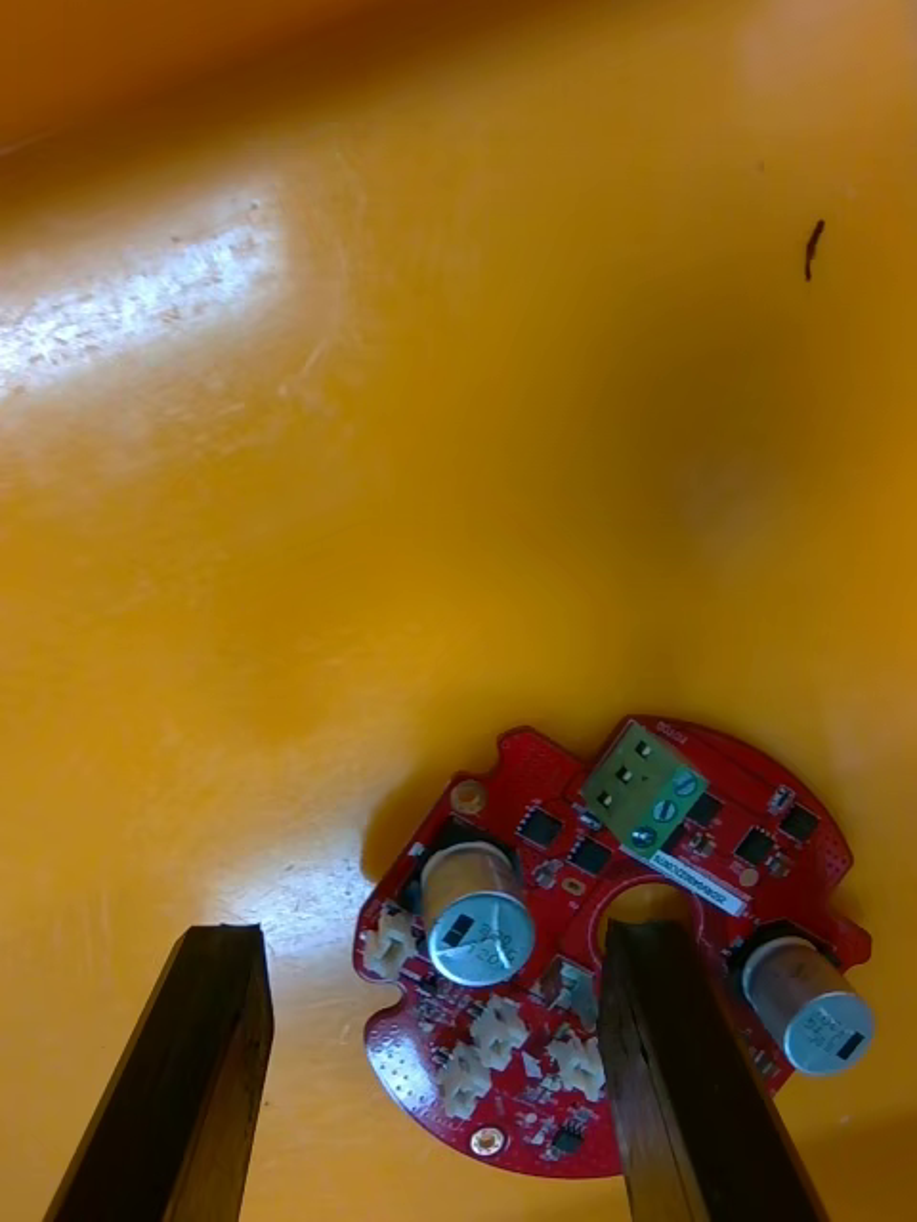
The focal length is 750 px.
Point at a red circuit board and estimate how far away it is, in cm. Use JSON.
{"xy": [409, 1051], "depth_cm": 12.8}
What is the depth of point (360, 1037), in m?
0.143
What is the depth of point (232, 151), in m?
0.096
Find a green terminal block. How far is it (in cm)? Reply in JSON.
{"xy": [640, 791], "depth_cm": 11.2}
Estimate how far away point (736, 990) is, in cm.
13.3
